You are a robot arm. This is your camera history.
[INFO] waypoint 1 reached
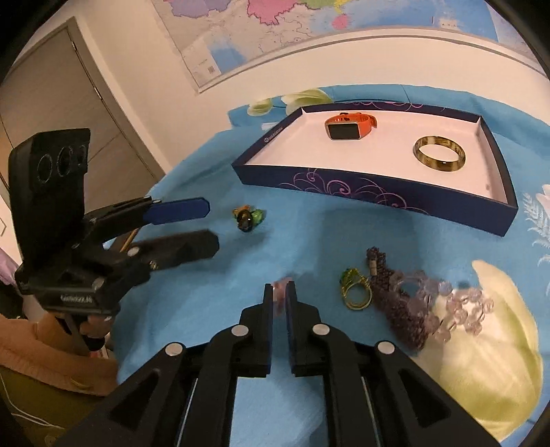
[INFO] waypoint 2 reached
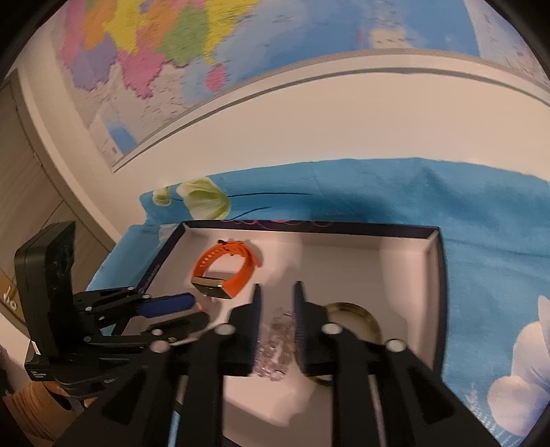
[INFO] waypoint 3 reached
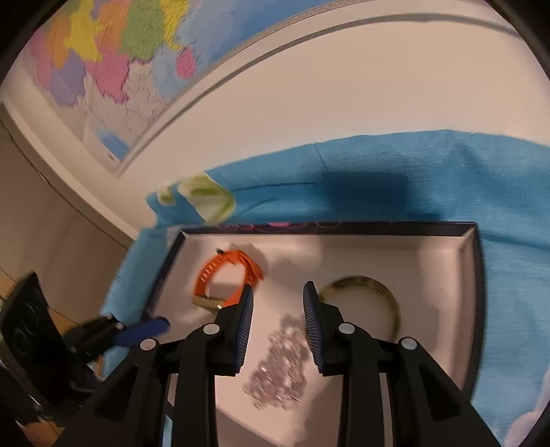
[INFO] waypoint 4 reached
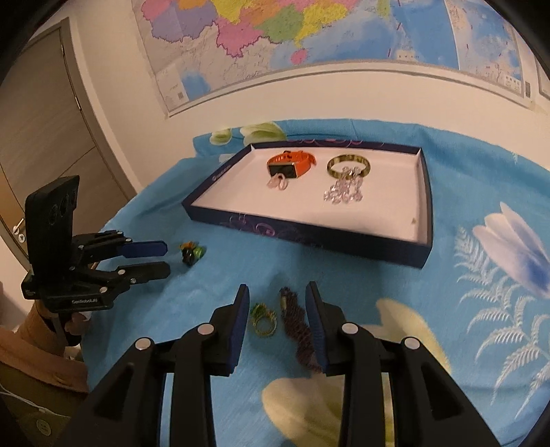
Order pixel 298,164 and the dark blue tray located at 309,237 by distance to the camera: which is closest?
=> The dark blue tray located at 309,237
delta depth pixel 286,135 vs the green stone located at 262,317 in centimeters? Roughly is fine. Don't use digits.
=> Twenty-three centimetres
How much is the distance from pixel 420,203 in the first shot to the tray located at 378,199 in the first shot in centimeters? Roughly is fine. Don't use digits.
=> Four centimetres
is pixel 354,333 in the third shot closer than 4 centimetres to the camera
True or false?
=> False
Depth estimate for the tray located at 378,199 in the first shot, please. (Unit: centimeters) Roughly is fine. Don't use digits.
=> Sixteen centimetres
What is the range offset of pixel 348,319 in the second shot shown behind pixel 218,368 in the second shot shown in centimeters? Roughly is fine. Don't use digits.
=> Eight centimetres
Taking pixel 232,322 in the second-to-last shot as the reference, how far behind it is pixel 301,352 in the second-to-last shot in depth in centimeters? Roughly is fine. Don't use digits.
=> Four centimetres
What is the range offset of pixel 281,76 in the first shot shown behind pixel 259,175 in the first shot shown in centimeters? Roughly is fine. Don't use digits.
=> Thirteen centimetres
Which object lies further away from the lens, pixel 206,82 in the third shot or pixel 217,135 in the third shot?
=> Pixel 217,135 in the third shot
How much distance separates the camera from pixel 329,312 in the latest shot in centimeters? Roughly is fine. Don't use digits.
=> Nine centimetres
